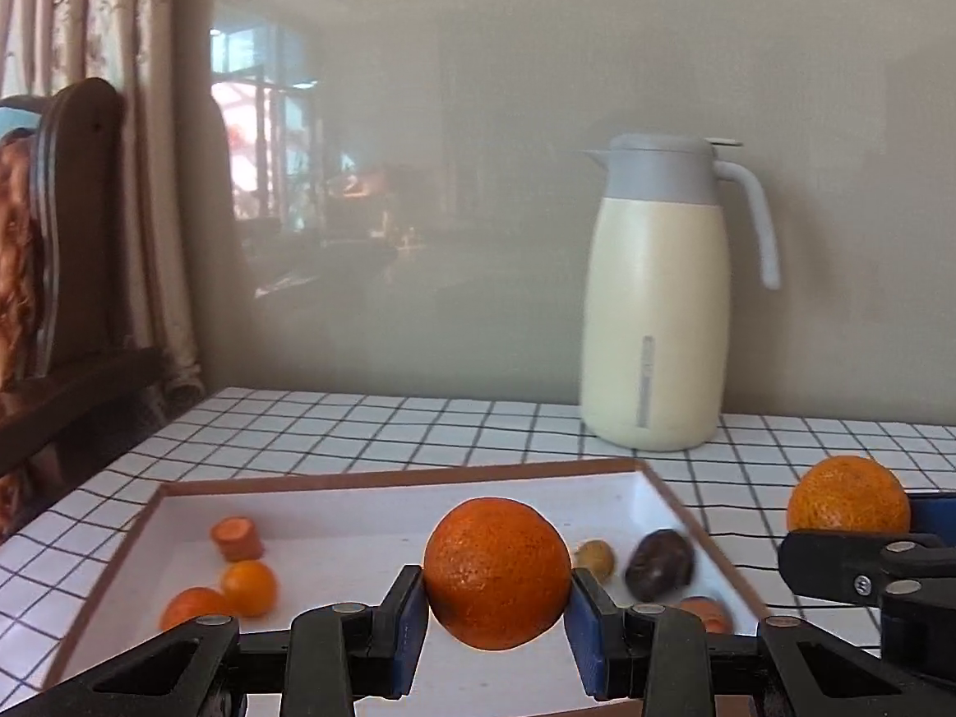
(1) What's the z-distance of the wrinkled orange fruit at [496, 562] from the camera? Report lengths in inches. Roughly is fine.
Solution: approx. 5 inches
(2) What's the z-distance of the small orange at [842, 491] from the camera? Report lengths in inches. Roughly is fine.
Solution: approx. 6 inches
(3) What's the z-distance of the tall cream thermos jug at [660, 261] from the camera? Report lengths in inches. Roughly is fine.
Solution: approx. 19 inches
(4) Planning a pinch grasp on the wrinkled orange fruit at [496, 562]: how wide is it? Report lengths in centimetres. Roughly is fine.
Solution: approx. 4 centimetres
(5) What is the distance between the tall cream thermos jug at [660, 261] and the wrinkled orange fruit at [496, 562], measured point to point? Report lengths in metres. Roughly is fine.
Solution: approx. 0.41 metres
